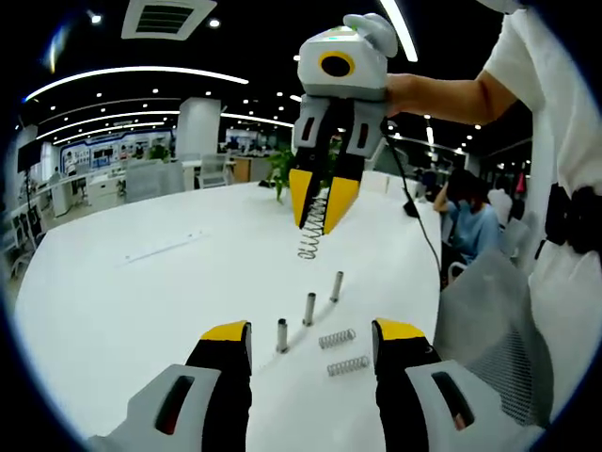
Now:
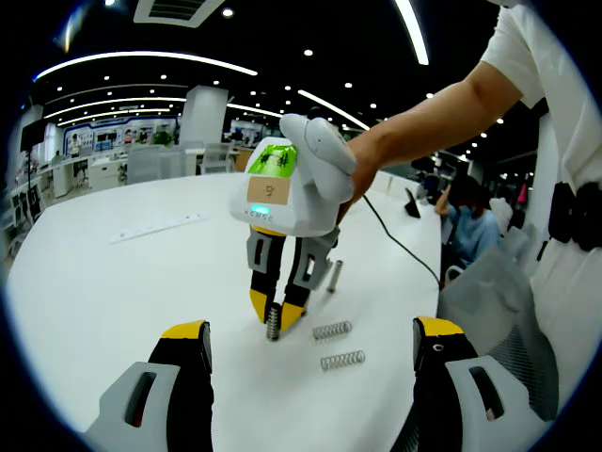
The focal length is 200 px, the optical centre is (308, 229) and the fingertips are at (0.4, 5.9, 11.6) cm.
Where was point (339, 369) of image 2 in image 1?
[345, 375]
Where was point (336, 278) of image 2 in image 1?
[338, 288]
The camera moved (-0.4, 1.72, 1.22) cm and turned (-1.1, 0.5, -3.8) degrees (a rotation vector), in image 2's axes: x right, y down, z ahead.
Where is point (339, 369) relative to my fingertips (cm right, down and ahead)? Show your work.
Match in image 1: (345, 375)
Lens distortion: too large to triangulate
Depth ≈ 19.0 cm
Right of the camera ≈ 3.6 cm
Down from the camera ≈ 16.4 cm
From the fingertips = (right, down, depth) − fingertips = (3.6, 16.4, 19.0) − (0.4, 5.9, 11.6) = (3.2, 10.5, 7.4) cm
Between the fingers? no
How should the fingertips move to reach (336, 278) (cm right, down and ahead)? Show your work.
Match in image 1: (338, 288)
Lens distortion: small
Corrected for the turn = (338, 288) rotated by (1.1, -0.5, 3.8) degrees = (332, 286)
Disparity in y = 286 − 278 = 8 px, too small to triangulate
Depth ≈ 31.5 cm
Right of the camera = (x − centre x) × depth ÷ focal length = (336 − 308) × 31.5 ÷ 200 = 4.4 cm
Down from the camera = (y − centre y) × depth ÷ focal length = (278 − 229) × 31.5 ÷ 200 = 7.7 cm
From the fingertips = (right, down, depth) − fingertips = (4.4, 7.7, 31.5) − (0.4, 5.9, 11.6) = (4.0, 1.8, 19.9) cm
Between the fingers? no
